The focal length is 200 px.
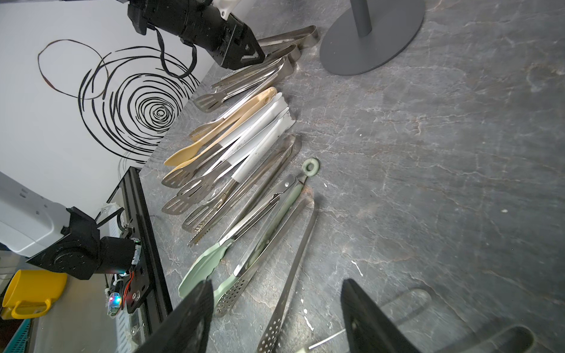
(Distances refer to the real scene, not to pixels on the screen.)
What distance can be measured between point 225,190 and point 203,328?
24.0cm

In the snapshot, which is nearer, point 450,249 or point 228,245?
point 450,249

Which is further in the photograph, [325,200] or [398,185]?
[325,200]

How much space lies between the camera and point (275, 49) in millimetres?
402

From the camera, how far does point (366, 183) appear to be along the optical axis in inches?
8.90

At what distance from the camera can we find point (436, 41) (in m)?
0.24

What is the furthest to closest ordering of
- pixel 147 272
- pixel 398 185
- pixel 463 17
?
pixel 147 272 > pixel 463 17 > pixel 398 185

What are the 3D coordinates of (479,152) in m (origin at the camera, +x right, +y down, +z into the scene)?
(0.176, -0.020, 0.184)

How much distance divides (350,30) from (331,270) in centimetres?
32.5

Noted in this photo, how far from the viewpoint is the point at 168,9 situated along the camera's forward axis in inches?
9.87

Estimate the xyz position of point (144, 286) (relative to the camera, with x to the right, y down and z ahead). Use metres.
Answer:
(-0.252, 0.187, 0.357)

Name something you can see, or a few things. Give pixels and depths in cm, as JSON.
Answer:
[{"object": "perforated steel tong", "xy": [292, 270], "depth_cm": 22.1}]

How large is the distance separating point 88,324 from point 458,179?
2.283ft

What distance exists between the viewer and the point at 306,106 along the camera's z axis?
31.4cm

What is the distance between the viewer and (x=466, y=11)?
233 millimetres

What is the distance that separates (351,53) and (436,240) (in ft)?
0.83

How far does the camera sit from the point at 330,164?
256mm

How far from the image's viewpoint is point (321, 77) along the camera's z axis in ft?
1.04
